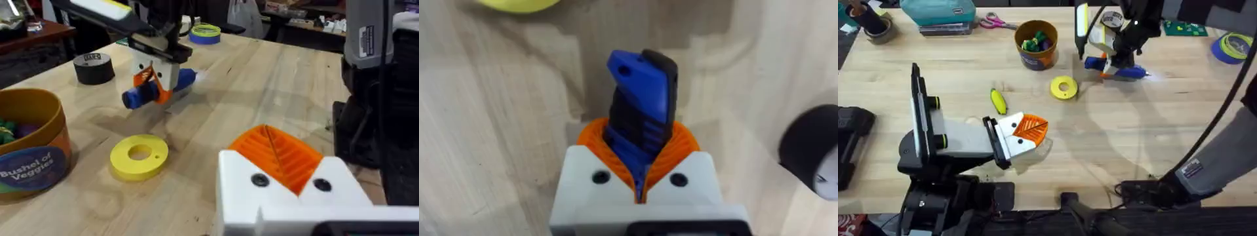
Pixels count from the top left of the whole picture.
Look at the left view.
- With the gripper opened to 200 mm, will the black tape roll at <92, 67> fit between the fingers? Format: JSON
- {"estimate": true}
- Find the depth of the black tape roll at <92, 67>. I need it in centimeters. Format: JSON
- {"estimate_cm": 55.0}
